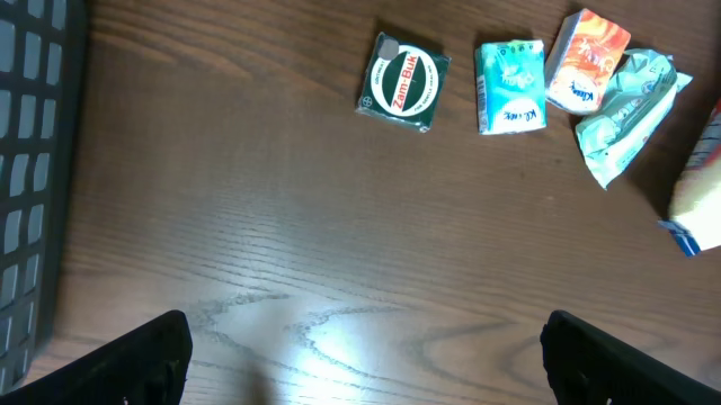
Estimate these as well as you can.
Input: Quick check: is the teal packet located at (509,61) less than 7cm wide?
Output: yes
Input: Using the wrist camera's axes, express the position of the orange packet located at (589,46) relative to the teal packet located at (509,61) as left/right, up/down and forward/back distances. Answer in cm. No need to be exact.
Output: 7cm right / 2cm up / 1cm forward
